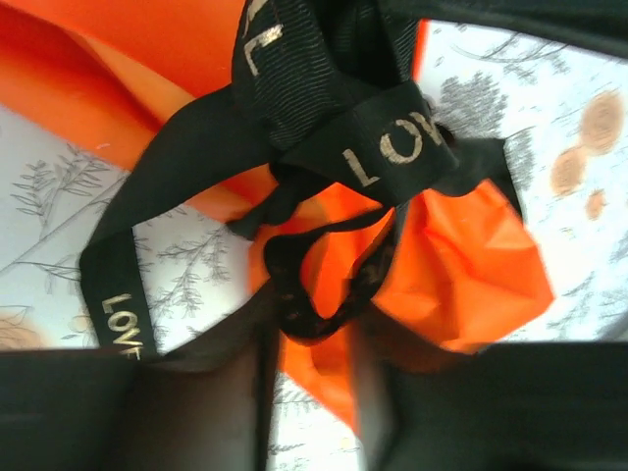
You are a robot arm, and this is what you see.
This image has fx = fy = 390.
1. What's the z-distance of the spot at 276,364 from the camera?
about 12.6 cm
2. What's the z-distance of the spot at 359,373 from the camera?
about 9.6 cm
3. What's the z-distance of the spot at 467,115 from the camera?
about 21.7 cm
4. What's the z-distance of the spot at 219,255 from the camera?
about 18.7 cm
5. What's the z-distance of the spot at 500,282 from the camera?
about 17.1 cm
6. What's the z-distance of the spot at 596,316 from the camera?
about 28.9 cm
